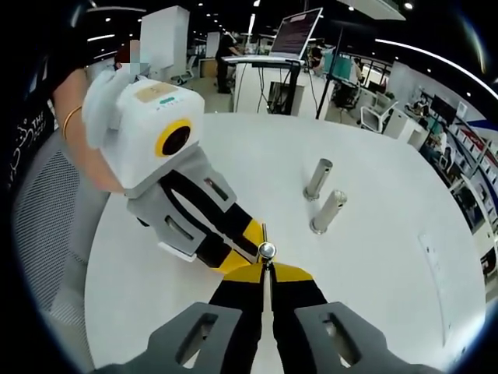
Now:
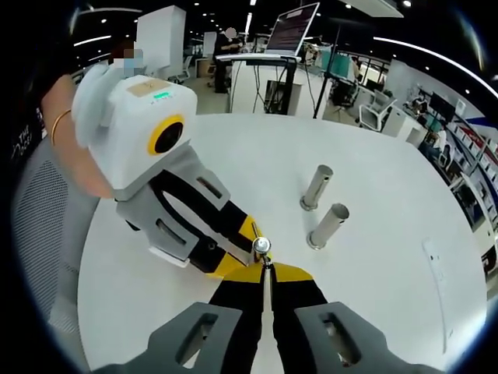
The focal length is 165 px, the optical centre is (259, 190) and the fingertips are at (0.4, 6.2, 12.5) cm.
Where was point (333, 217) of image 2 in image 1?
[333, 203]
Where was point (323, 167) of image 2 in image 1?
[324, 160]
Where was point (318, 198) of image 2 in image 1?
[320, 188]
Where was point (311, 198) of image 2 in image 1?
[314, 188]
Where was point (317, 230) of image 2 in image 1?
[318, 216]
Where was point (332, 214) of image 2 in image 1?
[332, 200]
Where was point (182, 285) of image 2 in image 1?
[188, 279]
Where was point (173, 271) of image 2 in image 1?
[180, 265]
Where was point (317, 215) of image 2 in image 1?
[319, 203]
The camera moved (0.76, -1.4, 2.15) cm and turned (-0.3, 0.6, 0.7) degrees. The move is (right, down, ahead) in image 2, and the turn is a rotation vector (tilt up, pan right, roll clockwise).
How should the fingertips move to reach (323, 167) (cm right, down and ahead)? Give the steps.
Match in image 1: (324, 160)
Lens distortion: small
Without the rotation = (324, 160) rotated by (0.3, -0.6, -0.7) degrees = (322, 158)
Shift in y = 158 - 167 = -9 px, too small to triangulate
Estimated depth: about 18.4 cm
Right of the camera: about 7.5 cm
Down from the camera: about -2.8 cm
From the fingertips = (right, down, depth) - fingertips = (7.5, -2.8, 18.4) - (0.4, 6.2, 12.5) = (7.1, -9.0, 5.9) cm
If I closed now, would that point be between the fingertips? no
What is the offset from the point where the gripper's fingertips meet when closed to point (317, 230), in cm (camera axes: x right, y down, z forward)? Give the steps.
Match in image 1: (318, 216)
Lens distortion: small
Without the rotation = (318, 216) rotated by (0.3, -0.6, -0.7) degrees = (316, 214)
Shift in y = 214 - 230 = -16 px
Pixels from centre = 214 - 190 = 24 px
Depth = (focal length * move down - pixels from centre * move ahead) / shift = (165 * (-1.4) - 24 * 2.15) / (-16) = (-231 - 51.6) / (-16) = -282.6 / (-16) = 17.7 cm
Right of the camera: about 6.6 cm
Down from the camera: about 4.5 cm
From the fingertips = (right, down, depth) - fingertips = (6.6, 4.5, 17.7) - (0.4, 6.2, 12.5) = (6.2, -1.7, 5.2) cm
If I closed now, would that point be between the fingertips? no
